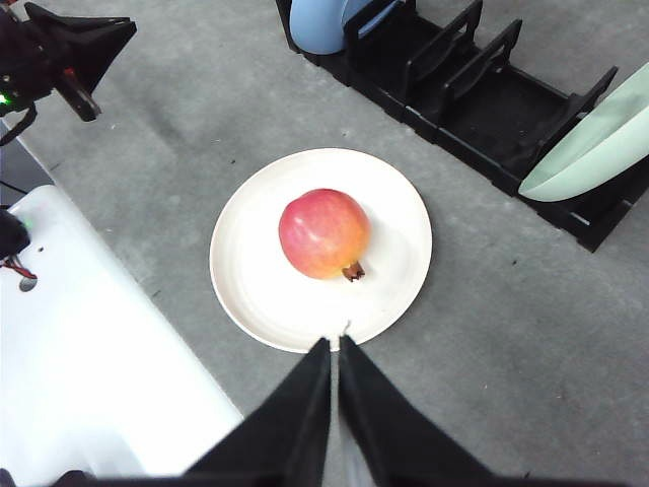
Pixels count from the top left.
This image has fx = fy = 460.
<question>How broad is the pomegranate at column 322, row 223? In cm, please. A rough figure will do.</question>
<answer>8 cm or so.</answer>
